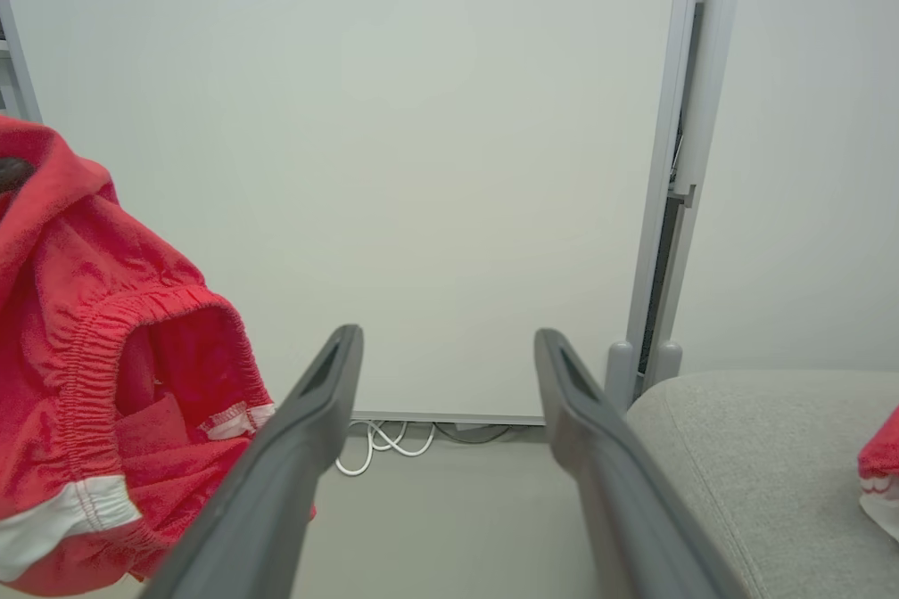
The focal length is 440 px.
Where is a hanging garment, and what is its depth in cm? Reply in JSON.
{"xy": [20, 356], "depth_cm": 14.7}
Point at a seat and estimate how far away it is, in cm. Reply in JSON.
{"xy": [741, 464], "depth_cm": 32.9}
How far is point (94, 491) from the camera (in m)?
0.145
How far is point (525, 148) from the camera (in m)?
0.630
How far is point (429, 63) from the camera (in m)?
0.596
